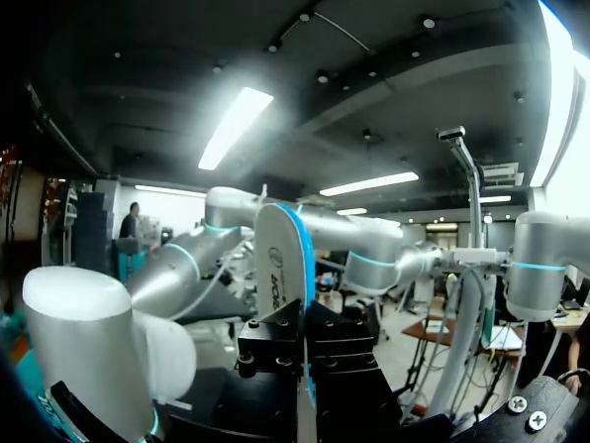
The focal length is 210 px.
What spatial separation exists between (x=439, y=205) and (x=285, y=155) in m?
3.726

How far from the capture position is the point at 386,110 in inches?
91.82

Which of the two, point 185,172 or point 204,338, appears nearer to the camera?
point 204,338

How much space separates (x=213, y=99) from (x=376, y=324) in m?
3.571

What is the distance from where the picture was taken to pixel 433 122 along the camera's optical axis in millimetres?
2276

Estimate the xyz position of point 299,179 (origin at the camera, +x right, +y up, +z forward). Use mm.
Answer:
(104, 1003, 4991)

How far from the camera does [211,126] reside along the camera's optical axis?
116.50 inches

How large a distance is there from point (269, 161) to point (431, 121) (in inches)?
120.94

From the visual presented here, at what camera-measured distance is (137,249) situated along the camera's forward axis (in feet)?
4.839

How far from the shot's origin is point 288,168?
445.9 centimetres

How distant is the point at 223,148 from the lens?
227.3cm

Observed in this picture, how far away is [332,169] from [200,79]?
3.140 meters

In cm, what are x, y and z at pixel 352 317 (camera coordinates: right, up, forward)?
(59.7, -100.1, 196.2)

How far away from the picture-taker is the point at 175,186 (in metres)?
4.316

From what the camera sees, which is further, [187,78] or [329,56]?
[187,78]

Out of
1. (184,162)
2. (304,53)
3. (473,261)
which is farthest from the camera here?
(184,162)

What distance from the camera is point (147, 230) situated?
4.146 m

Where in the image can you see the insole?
[278,268]
